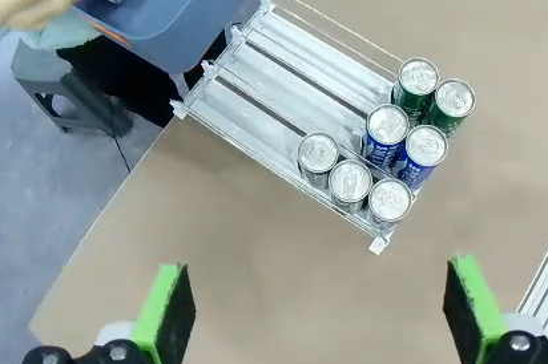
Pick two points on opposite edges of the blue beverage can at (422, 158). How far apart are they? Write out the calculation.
Actual span ~ 4.6 cm
Endpoints: (405, 143), (434, 168)
Apparent span = sqrt((434 - 405)**2 + (168 - 143)**2) = 38 px
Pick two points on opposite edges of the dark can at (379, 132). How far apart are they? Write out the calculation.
Actual span ~ 4.6 cm
Endpoints: (366, 127), (402, 143)
Apparent span = sqrt((402 - 366)**2 + (143 - 127)**2) = 39 px
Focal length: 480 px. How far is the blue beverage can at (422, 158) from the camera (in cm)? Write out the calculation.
Depth = focal length * actual span / apparent span = 480 * 4.6 / 38 = 58.1 cm
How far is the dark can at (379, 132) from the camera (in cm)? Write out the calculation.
Depth = focal length * actual span / apparent span = 480 * 4.6 / 39 = 56.6 cm
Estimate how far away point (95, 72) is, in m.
0.893
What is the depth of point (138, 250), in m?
0.662
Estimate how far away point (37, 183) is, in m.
1.600
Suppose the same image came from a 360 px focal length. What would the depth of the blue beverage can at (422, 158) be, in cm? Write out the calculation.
Depth = focal length * actual span / apparent span = 360 * 4.6 / 38 = 43.6 cm
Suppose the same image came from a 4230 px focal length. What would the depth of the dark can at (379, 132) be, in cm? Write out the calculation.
Depth = focal length * actual span / apparent span = 4230 * 4.6 / 39 = 498.9 cm
